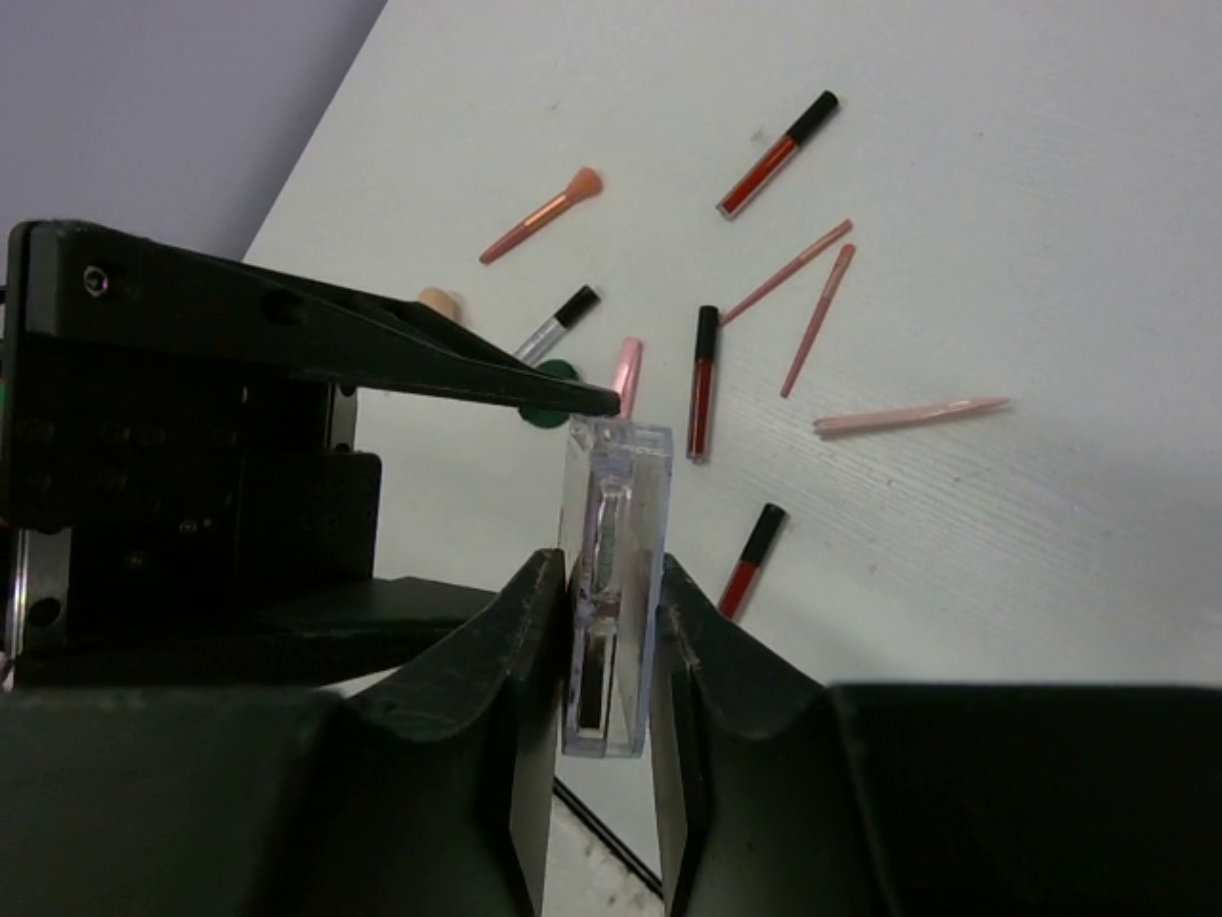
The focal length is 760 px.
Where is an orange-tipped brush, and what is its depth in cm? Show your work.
Location: (541, 214)
Edge pixels: (494, 262), (599, 173)
Span in pixels = √((599 − 494)² + (262 − 173)²) = 138 px
True span ≈ 10.9 cm
Distance = focal length × true span / span in pixels = 760 × 10.9 / 138 = 60.0 cm
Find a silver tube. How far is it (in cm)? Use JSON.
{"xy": [554, 325], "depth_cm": 55.5}
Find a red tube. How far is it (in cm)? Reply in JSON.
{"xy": [778, 153], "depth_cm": 50.2}
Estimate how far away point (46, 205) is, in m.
0.663
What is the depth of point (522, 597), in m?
0.111
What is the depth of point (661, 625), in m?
0.101
